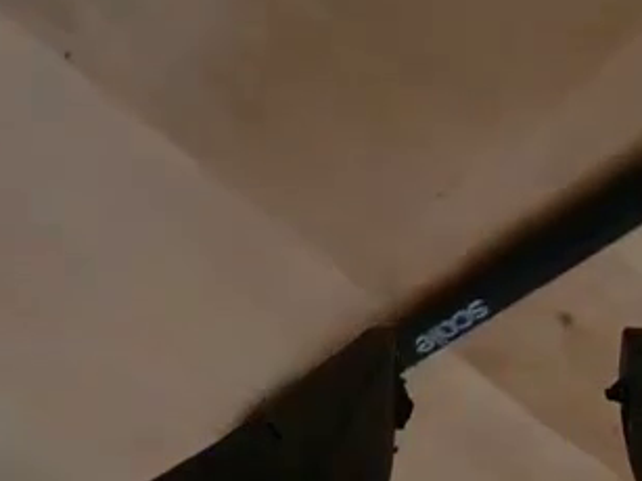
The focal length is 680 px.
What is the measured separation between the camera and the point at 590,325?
0.14 metres

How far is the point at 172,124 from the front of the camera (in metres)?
0.13

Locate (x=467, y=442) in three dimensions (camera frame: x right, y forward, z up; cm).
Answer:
(3.5, 15.9, -4.8)

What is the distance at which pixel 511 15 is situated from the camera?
11.2cm

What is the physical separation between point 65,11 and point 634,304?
0.395ft

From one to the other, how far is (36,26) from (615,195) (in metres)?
0.11

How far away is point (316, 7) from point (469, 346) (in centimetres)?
7.6

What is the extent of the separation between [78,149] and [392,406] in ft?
0.26

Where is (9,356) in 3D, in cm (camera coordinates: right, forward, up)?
(-6.9, 16.6, -2.6)

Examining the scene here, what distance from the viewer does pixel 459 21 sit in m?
0.11

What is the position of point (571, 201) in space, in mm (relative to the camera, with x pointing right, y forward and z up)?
(48, 126, 7)

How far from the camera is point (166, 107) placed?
0.428 feet

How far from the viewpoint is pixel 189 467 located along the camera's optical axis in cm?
6.8

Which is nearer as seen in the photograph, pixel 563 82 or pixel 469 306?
pixel 563 82

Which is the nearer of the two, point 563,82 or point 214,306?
point 563,82

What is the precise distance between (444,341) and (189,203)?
0.06 meters

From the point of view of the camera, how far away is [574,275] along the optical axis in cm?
13.3

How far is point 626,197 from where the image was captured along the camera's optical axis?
12.1 cm

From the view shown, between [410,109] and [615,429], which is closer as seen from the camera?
[410,109]

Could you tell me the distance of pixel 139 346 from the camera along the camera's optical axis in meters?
0.16

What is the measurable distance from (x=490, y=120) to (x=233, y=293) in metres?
0.07
